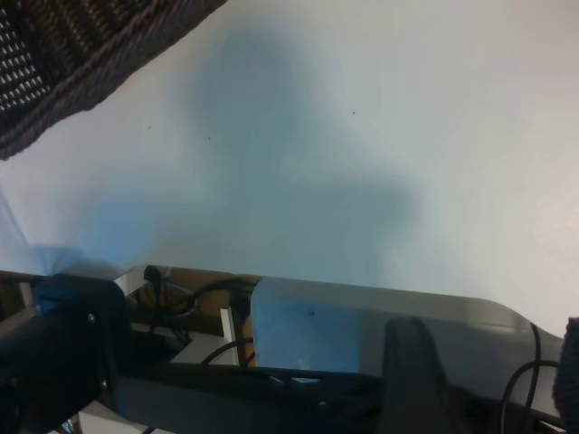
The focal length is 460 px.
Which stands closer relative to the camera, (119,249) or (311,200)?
(311,200)

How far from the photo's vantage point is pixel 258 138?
15.48 inches

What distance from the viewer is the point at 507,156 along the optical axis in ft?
1.002

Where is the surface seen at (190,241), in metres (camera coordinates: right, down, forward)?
(-0.101, 0.034, 0.459)

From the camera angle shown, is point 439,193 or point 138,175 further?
point 138,175

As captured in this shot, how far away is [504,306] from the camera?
33.0cm

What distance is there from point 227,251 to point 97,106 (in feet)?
0.662

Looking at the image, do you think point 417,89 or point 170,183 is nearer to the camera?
point 417,89

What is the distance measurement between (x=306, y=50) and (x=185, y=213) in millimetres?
197

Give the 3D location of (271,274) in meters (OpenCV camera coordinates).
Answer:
(-0.019, 0.061, 0.422)

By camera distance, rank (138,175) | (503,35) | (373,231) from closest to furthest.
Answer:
(503,35) → (373,231) → (138,175)

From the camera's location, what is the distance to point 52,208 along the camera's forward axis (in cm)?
54.9

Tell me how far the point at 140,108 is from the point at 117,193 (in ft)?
0.330

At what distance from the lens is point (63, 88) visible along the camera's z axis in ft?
1.468

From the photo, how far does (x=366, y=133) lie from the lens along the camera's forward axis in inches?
13.65

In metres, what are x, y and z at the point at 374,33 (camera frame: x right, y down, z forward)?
(0.058, -0.121, 0.326)

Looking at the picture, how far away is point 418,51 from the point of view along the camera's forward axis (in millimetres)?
316

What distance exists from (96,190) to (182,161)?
0.425 ft

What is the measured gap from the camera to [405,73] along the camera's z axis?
12.72 inches

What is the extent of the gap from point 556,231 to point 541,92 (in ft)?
0.292

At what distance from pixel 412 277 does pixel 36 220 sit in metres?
0.458

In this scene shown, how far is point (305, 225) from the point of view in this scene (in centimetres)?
39.2

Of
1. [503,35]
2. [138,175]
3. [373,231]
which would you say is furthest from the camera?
[138,175]
